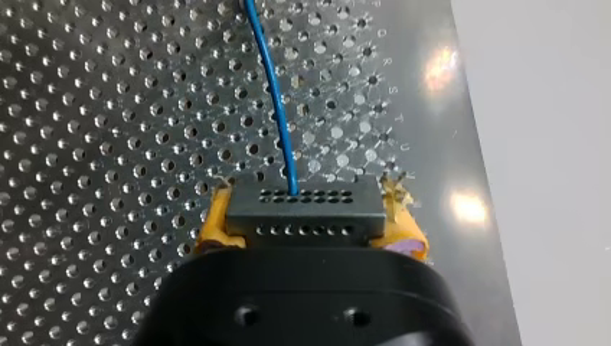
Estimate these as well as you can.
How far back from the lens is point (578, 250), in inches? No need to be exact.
12
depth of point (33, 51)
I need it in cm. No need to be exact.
31
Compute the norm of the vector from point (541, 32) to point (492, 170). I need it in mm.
101
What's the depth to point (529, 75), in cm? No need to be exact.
30
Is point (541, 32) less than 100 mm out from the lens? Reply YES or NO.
NO.
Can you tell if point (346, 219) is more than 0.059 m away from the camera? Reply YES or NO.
YES.
